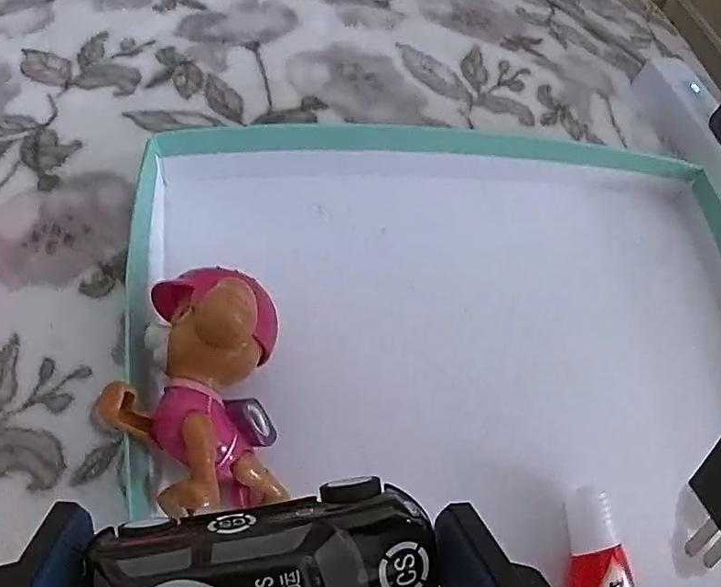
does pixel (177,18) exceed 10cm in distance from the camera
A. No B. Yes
B
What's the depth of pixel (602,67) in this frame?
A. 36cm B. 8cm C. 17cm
A
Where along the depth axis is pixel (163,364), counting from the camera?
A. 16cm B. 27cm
A
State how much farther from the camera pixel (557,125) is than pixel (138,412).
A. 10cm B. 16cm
B
